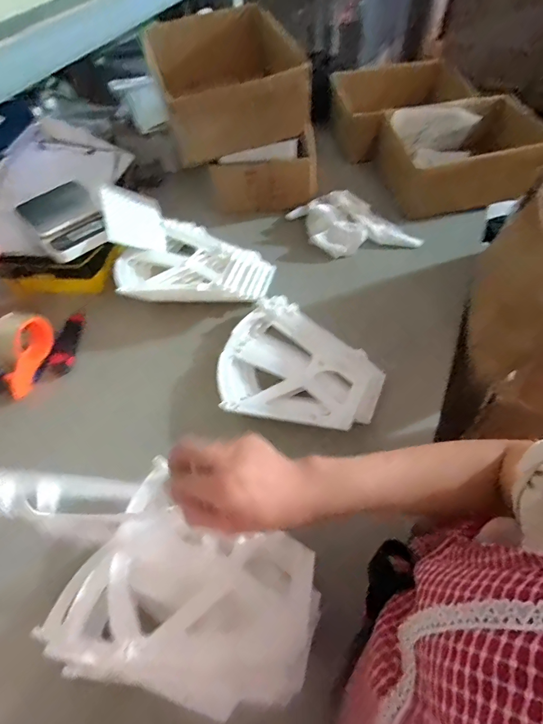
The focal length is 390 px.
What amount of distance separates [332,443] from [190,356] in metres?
0.403

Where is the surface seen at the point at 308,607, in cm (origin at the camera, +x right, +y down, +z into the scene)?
(4.3, 28.6, 45.0)

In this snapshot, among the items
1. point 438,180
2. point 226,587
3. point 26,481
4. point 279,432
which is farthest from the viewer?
point 438,180

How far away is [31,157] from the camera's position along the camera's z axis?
82.7 centimetres

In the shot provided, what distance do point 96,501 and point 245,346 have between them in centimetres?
38.5

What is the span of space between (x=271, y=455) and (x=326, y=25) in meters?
2.485

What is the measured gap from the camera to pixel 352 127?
1017 mm

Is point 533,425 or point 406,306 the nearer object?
point 533,425

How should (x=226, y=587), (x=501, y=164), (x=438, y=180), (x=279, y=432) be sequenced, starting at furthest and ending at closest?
1. (x=438, y=180)
2. (x=501, y=164)
3. (x=279, y=432)
4. (x=226, y=587)

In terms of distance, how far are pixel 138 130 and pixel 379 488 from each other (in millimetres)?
1085

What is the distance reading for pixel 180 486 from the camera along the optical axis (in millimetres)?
345

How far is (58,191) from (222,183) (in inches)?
14.21

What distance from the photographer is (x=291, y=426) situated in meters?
0.588

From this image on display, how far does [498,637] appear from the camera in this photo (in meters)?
0.216

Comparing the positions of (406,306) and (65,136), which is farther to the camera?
(65,136)

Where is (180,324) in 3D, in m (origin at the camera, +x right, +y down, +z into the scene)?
(-0.195, -0.081, 0.830)

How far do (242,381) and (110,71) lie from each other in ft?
4.410

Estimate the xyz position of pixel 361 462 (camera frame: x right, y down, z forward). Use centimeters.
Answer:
(8.6, 9.6, 36.9)

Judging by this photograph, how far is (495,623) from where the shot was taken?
223 millimetres

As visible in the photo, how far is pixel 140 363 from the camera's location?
831mm

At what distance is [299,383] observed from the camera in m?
0.621

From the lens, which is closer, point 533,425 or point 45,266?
point 533,425

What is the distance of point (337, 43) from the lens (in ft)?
6.604
